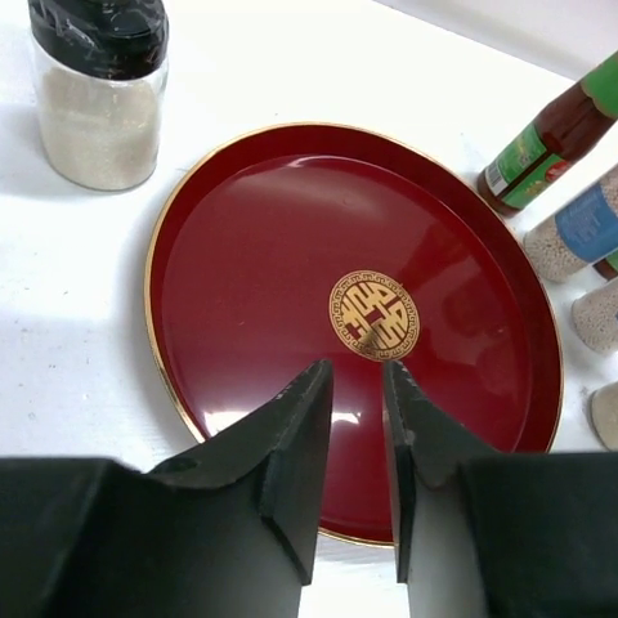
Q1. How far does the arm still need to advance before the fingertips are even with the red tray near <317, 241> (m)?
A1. about 0.189 meters

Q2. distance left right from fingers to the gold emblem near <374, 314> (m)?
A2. 0.006 meters right

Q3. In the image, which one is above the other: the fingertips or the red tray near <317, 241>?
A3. the red tray near <317, 241>

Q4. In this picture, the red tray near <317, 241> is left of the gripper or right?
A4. left

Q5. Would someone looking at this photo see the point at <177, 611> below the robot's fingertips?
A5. yes

